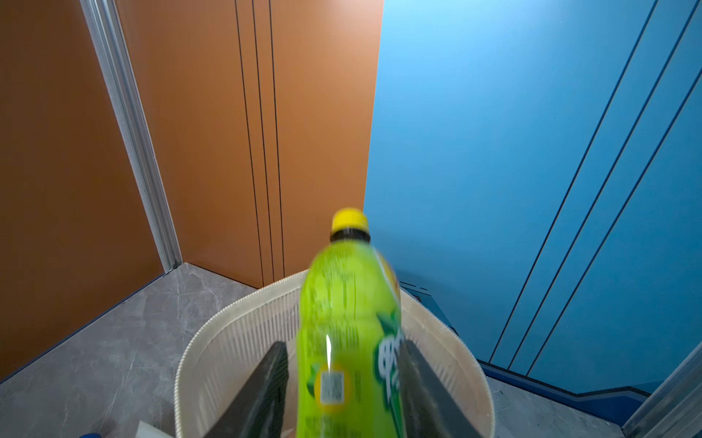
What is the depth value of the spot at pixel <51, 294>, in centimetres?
The spot at pixel <51, 294> lies at roughly 55.9 cm from the camera.
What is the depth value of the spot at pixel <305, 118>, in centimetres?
The spot at pixel <305, 118> lies at roughly 48.6 cm from the camera.
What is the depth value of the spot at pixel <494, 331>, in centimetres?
The spot at pixel <494, 331> lies at roughly 51.7 cm from the camera.
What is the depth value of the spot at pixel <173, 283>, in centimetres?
The spot at pixel <173, 283> lies at roughly 71.3 cm from the camera.
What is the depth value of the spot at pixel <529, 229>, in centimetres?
The spot at pixel <529, 229> lies at roughly 42.1 cm from the camera.
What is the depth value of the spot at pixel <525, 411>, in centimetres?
The spot at pixel <525, 411> lies at roughly 48.3 cm from the camera.
